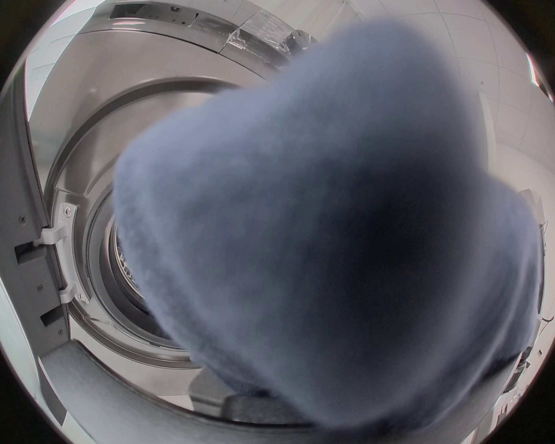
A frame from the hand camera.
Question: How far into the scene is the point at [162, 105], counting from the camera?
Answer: 95 mm

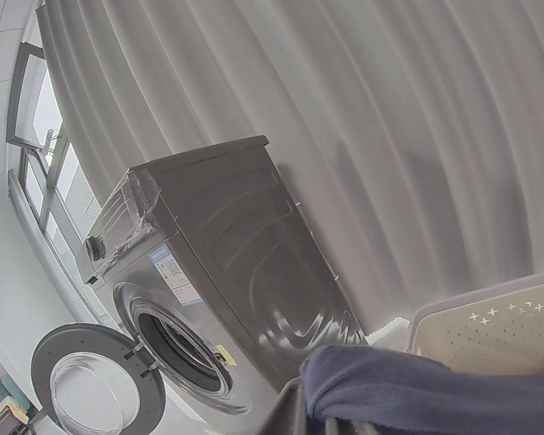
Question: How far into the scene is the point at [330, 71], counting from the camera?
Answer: 677 mm

